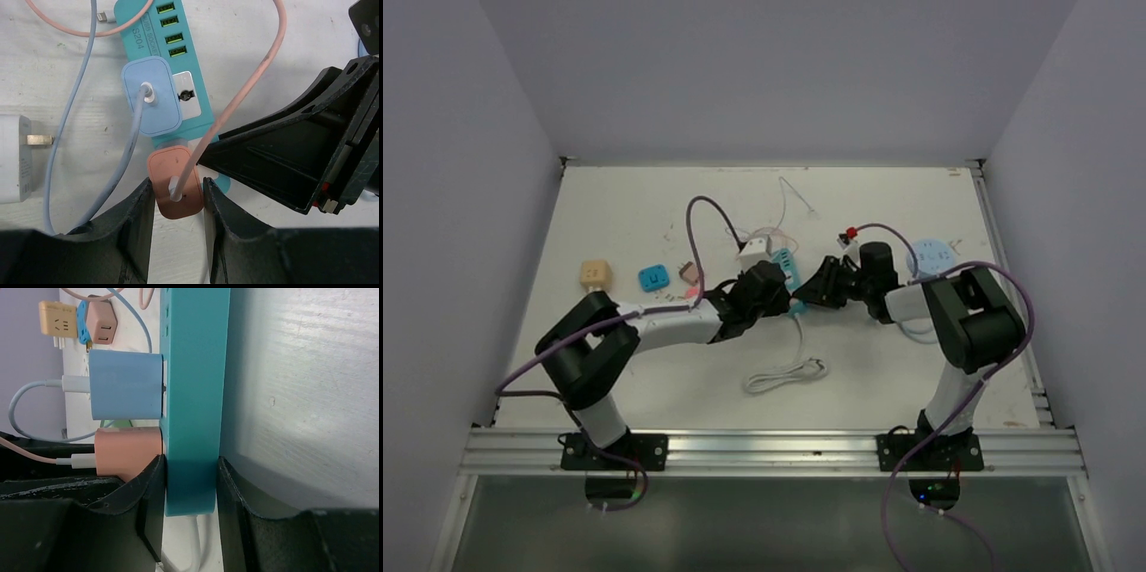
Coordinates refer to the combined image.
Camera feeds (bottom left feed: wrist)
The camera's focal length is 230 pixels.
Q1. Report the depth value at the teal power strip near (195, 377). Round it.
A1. 5 in from the camera.

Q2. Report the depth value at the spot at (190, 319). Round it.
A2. 5 in from the camera.

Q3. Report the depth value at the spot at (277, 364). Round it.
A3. 5 in from the camera.

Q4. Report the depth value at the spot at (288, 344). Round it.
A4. 5 in from the camera.

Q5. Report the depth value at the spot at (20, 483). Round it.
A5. 5 in from the camera.

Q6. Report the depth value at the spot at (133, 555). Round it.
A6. 3 in from the camera.

